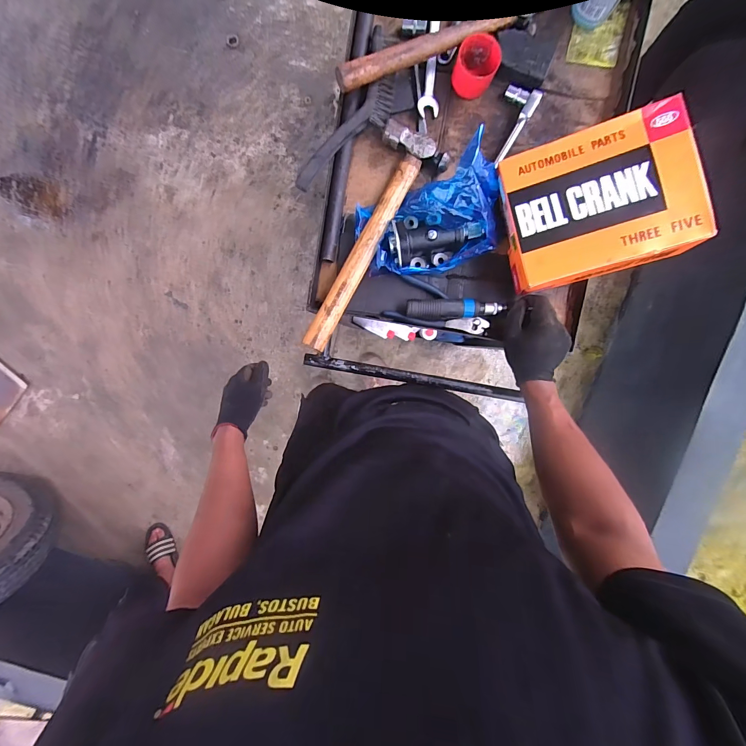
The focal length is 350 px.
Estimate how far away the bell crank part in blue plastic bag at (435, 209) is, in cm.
54.8
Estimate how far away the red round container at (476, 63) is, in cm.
56.1
